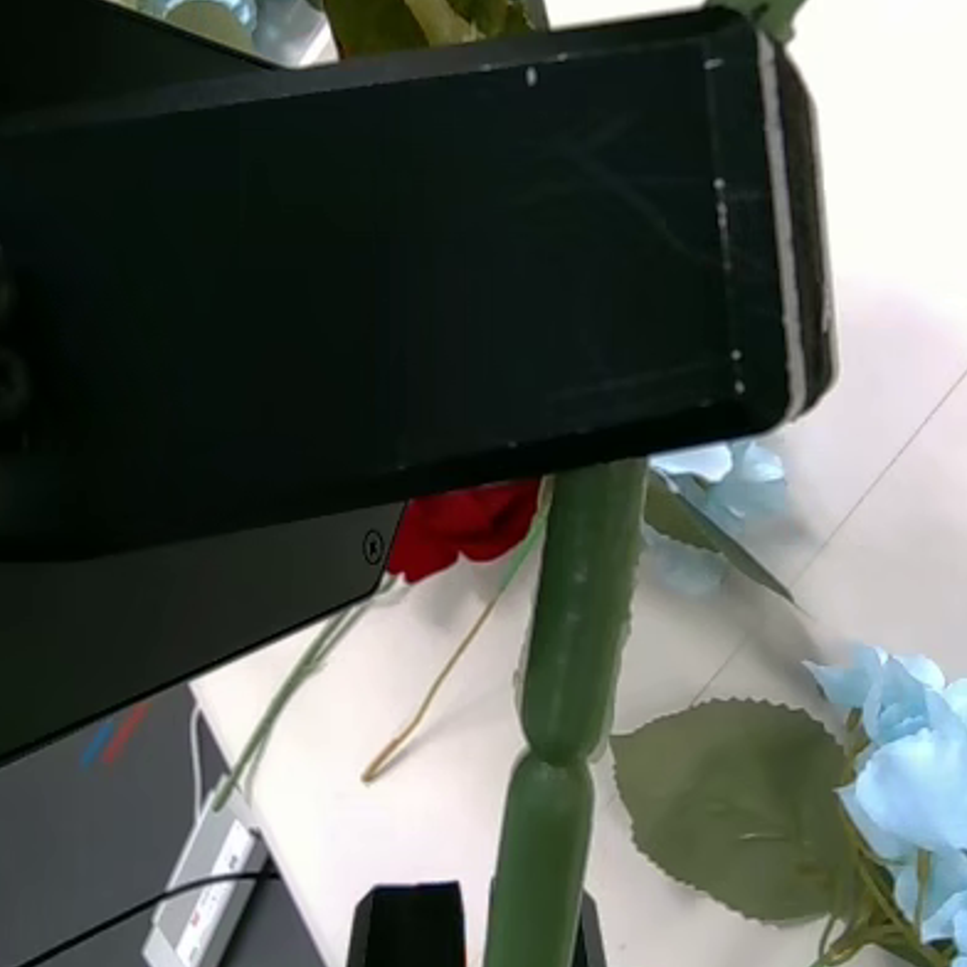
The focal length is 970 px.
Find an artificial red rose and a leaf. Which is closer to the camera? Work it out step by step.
Artificial red rose: pixel (437, 534), depth ≈ 49.6 cm
Leaf: pixel (751, 807), depth ≈ 37.6 cm
Comparison: 37.6 < 49.6
Answer: leaf
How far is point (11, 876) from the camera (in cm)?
204.9
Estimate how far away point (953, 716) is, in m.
0.302
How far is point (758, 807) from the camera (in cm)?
37.5
